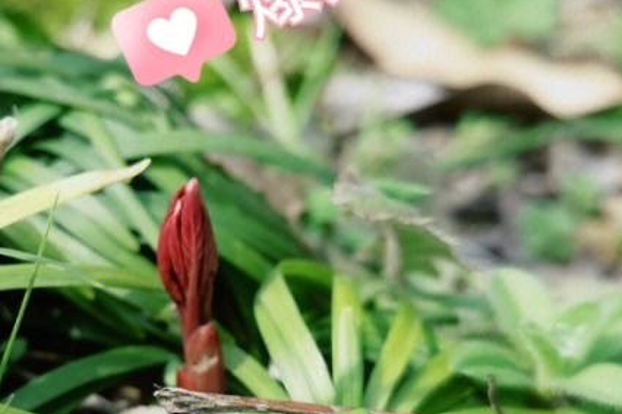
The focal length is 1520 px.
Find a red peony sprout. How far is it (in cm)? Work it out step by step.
Position in the image: (192, 287)
Opposite edges: (180, 189), (207, 392)
Apparent size = sqrt((207 - 180)^2 + (392 - 189)^2) = 205 px
Actual size: about 4.7 cm
Distance = focal length * actual size / apparent size = 1520 * 4.7 / 205 = 34.8 cm
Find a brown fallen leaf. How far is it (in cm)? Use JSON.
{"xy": [470, 62], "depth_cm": 62.3}
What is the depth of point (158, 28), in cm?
33.2
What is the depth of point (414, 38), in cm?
63.7
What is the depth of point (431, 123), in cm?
62.4
